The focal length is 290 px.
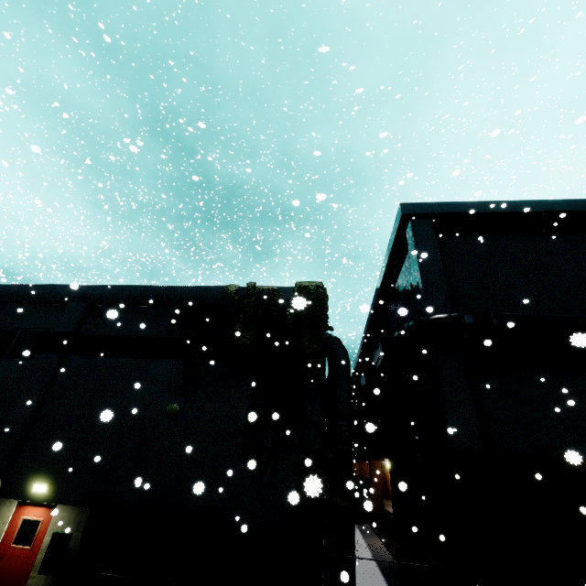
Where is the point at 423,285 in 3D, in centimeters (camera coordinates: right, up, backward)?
(556, 33, -1248)

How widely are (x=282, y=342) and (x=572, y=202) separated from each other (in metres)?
14.8

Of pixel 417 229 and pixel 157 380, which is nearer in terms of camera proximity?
pixel 157 380

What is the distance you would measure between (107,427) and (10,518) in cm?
373

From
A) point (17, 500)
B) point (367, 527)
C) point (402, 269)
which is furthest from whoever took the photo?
point (367, 527)

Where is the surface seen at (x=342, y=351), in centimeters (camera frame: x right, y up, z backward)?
(215, -251, -1264)

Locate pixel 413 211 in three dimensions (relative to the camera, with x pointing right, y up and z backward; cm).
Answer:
(581, 391, -1414)

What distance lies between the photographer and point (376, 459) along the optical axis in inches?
1019

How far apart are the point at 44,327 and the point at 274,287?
422 inches

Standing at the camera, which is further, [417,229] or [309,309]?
[417,229]

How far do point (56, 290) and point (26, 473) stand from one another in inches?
307

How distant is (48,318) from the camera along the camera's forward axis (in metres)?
13.6

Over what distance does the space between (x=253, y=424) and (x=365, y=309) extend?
25.7 feet

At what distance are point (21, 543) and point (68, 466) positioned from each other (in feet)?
7.40

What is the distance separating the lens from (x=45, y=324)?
13.5 m

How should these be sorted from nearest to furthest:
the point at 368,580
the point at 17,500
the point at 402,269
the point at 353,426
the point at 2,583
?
1. the point at 2,583
2. the point at 17,500
3. the point at 368,580
4. the point at 402,269
5. the point at 353,426

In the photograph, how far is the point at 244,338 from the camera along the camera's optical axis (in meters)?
11.8

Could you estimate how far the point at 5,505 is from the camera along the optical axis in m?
9.91

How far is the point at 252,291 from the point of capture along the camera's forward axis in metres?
12.9

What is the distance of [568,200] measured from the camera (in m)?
13.6

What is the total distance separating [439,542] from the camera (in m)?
11.5

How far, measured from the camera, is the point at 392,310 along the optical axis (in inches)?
806
